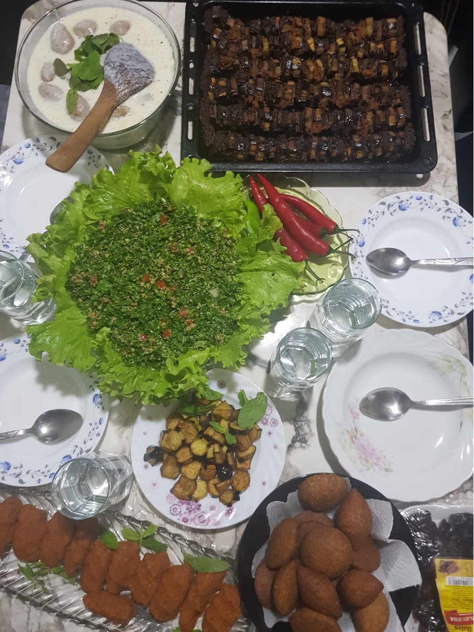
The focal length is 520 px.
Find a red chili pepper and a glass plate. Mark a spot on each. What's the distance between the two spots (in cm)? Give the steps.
Red chili pepper: pixel (293, 222), depth ≈ 75.8 cm
Glass plate: pixel (316, 263), depth ≈ 77.0 cm
Difference in the image plane ≈ 6.8 cm
Depth difference = 77.0 - 75.8 = 1.2 cm
Distance = sqrt(difference in the image plane^2 + depth difference^2) = sqrt(6.8^2 + 1.2^2) = 6.9 cm
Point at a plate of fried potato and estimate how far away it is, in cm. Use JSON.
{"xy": [210, 453], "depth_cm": 69.3}
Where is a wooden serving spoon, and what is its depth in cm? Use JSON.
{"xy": [111, 95], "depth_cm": 73.2}
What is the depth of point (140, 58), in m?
0.769
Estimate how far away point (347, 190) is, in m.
0.811
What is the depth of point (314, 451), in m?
0.731
